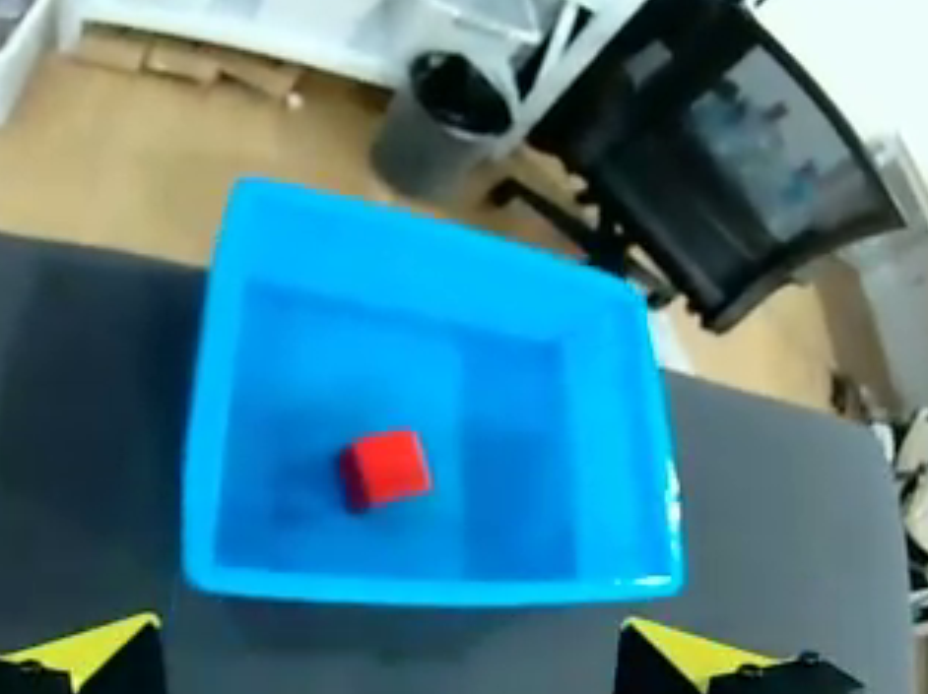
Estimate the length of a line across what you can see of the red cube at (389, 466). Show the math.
True size ~ 3.7 cm
Endpoints: (343, 480), (422, 457)
Apparent size = sqrt((422 - 343)**2 + (480 - 457)**2) = 82 px
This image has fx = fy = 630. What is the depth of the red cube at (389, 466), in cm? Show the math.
Depth = focal length * true size / apparent size = 630 * 3.7 / 82 = 28.4 cm
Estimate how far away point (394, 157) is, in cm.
127.1
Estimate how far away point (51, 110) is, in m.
1.107
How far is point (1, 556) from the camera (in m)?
0.218
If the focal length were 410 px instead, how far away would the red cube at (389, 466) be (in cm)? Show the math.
Depth = focal length * true size / apparent size = 410 * 3.7 / 82 = 18.5 cm
